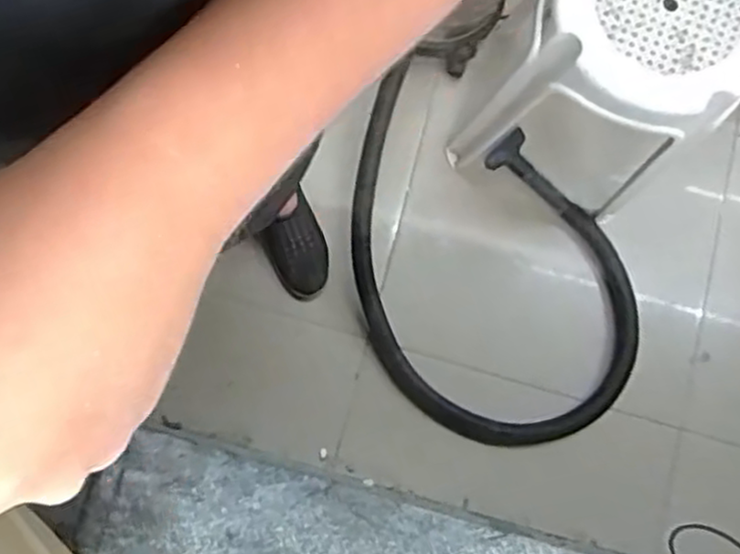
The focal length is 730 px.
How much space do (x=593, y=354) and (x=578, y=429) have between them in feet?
0.480

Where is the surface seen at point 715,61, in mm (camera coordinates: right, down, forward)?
(475, -304, 1104)

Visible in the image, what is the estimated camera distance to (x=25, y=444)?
178mm

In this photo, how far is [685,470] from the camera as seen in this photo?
1.445 m

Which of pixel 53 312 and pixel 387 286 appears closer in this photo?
pixel 53 312

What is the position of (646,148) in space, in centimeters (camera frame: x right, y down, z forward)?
(49.2, -23.6, 141.9)

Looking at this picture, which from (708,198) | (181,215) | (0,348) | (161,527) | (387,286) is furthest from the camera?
(708,198)

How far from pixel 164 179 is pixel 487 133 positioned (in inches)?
46.41

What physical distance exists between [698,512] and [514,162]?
71.9 centimetres

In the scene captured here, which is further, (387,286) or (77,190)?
(387,286)

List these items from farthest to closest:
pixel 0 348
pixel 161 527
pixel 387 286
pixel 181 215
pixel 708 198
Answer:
1. pixel 708 198
2. pixel 387 286
3. pixel 161 527
4. pixel 181 215
5. pixel 0 348

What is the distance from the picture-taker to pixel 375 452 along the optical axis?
137.3cm

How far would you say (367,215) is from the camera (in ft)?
4.408

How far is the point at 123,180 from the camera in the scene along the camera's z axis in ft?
0.630

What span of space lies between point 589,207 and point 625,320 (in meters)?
0.227

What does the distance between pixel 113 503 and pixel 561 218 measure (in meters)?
1.101

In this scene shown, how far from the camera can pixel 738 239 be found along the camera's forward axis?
154.3cm

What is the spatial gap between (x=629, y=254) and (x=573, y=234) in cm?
16.4

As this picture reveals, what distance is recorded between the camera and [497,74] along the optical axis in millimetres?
1424

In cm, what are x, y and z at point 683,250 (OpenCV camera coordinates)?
(60.5, -5.5, 154.7)

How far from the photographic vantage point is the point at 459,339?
55.38 inches

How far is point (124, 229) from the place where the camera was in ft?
0.635

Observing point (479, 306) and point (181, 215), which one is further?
point (479, 306)
